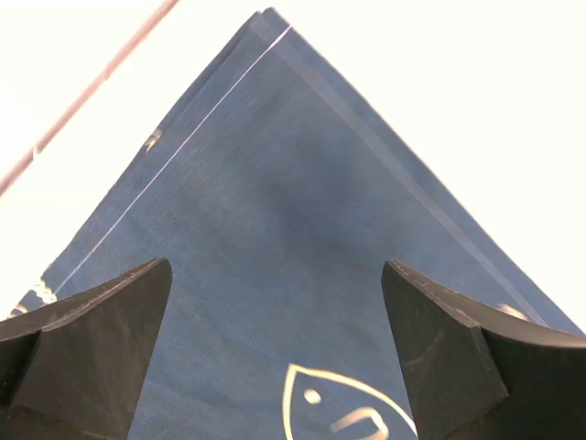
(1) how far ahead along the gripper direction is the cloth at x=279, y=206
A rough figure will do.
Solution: The cloth at x=279, y=206: 10 cm.
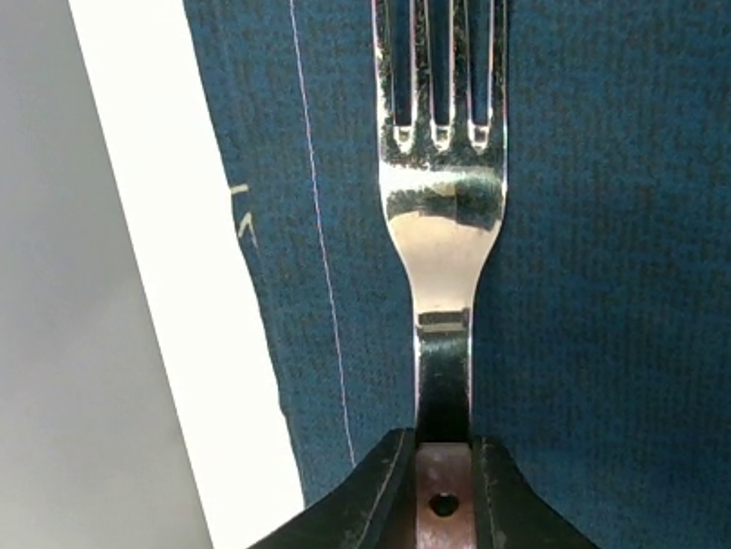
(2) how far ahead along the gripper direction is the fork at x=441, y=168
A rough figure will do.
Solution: The fork at x=441, y=168: 3 cm.
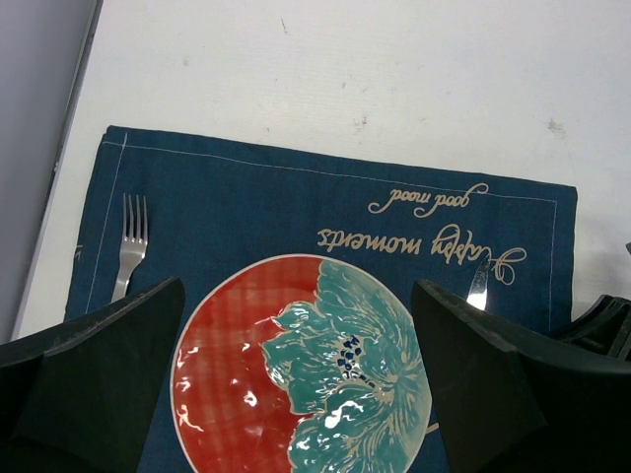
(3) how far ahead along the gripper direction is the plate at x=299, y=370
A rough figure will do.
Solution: The plate at x=299, y=370: 4 cm.
